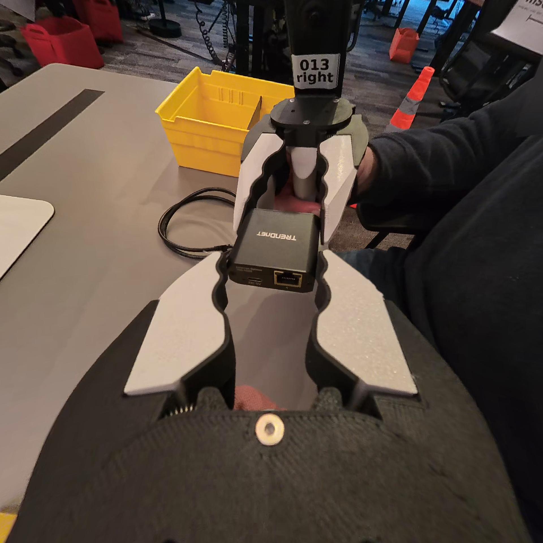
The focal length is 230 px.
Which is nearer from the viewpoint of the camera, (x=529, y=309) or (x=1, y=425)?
(x=529, y=309)

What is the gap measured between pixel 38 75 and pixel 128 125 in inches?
12.99

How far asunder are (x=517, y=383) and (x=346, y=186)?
0.766 ft

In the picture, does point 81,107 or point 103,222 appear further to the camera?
point 81,107

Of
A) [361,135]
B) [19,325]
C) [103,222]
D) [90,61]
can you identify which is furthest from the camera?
[90,61]

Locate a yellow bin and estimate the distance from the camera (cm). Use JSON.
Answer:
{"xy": [205, 129], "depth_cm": 38.4}

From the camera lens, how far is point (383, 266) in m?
0.393

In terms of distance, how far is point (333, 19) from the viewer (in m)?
0.158

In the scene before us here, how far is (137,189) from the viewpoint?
418 millimetres

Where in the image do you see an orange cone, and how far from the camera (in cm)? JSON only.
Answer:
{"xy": [414, 97], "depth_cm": 107.3}

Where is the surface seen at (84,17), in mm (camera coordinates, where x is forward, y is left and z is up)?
(2301, 1884, 2563)

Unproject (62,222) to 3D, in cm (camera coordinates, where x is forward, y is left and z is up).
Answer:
(36.0, 33.0, 7.7)

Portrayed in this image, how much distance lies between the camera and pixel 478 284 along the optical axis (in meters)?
0.239

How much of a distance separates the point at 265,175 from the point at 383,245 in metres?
1.385

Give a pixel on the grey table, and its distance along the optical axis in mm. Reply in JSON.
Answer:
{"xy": [88, 176], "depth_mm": 421}

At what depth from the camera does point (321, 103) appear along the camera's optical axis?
207mm

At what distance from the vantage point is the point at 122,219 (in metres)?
0.377

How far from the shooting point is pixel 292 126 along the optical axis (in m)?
0.197

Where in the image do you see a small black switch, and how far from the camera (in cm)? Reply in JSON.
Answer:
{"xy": [276, 238], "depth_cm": 14.0}

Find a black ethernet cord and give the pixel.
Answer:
[182, 226]

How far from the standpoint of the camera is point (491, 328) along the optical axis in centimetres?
22.1

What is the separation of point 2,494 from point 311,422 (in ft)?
1.094
